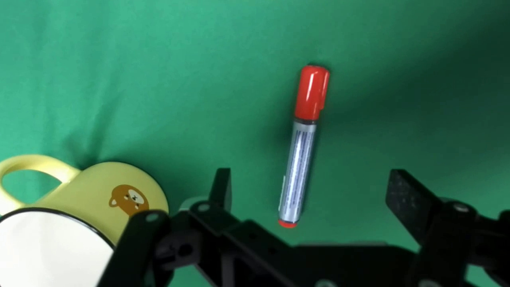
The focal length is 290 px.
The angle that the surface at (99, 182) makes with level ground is 89 deg.
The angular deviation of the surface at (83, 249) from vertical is 82 deg.
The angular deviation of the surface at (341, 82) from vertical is 90 deg.
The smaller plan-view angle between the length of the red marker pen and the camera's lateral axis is 83 deg.
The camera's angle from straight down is 21 deg.
